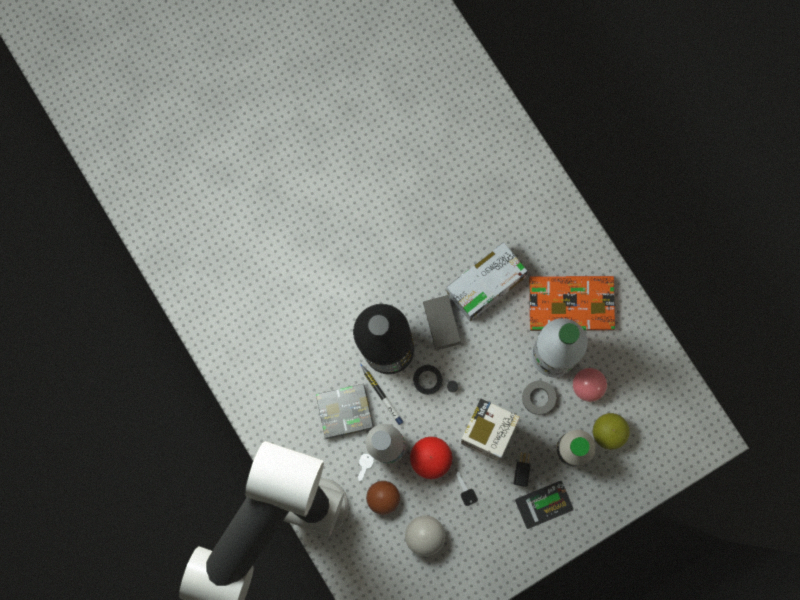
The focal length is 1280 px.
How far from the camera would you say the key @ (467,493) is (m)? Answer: 2.16 m
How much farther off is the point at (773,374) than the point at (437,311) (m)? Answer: 0.79 m
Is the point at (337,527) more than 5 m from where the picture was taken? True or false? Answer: False
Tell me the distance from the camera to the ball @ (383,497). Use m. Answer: 2.11 m
